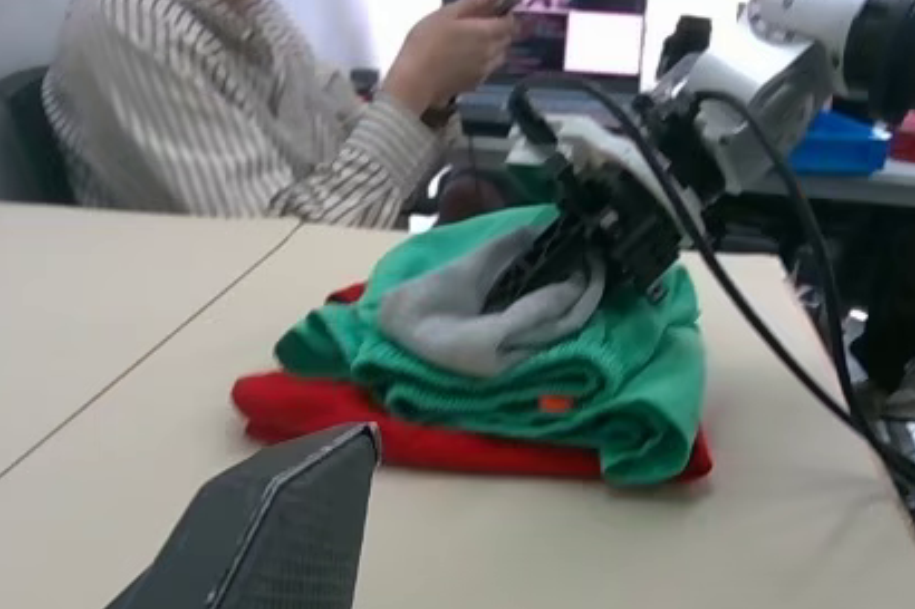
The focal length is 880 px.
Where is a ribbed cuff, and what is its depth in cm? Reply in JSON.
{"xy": [391, 132], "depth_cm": 86.8}
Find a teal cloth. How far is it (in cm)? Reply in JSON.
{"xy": [630, 375], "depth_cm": 40.6}
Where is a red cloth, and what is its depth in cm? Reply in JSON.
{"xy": [282, 404], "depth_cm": 40.8}
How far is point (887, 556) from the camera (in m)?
0.35
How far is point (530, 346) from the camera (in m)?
0.41
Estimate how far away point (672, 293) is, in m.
0.46
